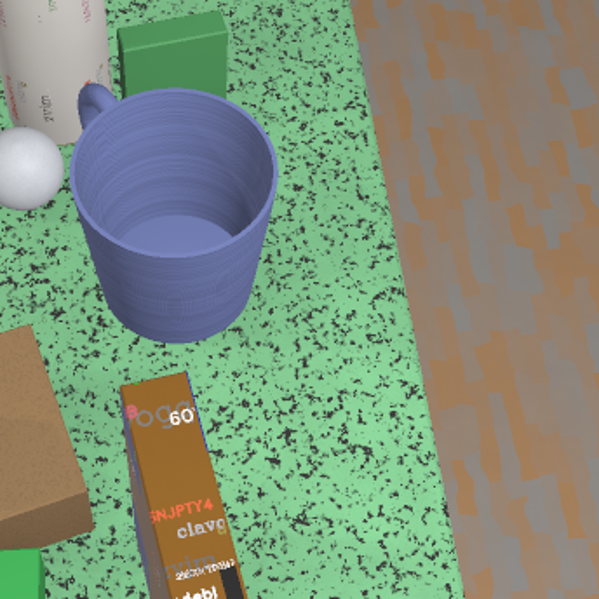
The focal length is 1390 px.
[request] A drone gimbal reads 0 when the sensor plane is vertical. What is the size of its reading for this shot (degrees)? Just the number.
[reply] 59
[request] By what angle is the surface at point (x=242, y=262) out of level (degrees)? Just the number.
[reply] 84
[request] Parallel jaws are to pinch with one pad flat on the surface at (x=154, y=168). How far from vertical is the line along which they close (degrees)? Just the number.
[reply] 85
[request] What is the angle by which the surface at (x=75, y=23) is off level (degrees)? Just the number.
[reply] 90
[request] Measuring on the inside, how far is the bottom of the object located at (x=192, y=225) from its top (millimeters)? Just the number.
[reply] 84
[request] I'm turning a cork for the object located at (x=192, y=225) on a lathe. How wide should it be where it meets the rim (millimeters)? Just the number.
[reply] 83
